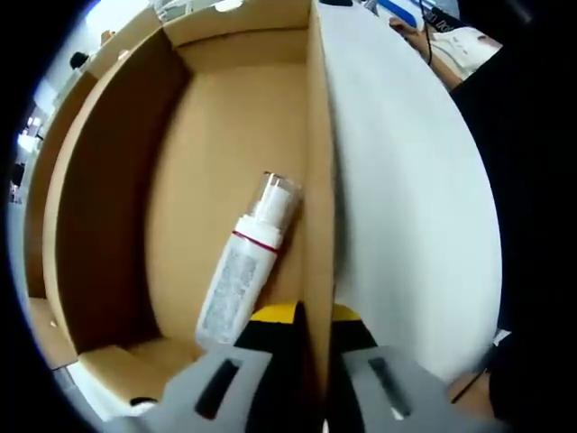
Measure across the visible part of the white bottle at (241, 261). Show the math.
Physical size ~ 2.9 cm
Opposite edges: (222, 253), (269, 273)
Size in pixels = sqrt((269 - 222)**2 + (273 - 253)**2) = 51 px
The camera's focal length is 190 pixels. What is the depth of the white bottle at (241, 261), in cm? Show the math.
Depth = focal length * physical size / size in pixels = 190 * 2.9 / 51 = 10.8 cm
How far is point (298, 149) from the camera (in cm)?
14.5
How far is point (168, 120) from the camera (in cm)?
14.7
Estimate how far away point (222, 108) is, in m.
0.151
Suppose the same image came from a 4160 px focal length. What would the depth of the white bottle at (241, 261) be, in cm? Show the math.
Depth = focal length * physical size / size in pixels = 4160 * 2.9 / 51 = 236.5 cm
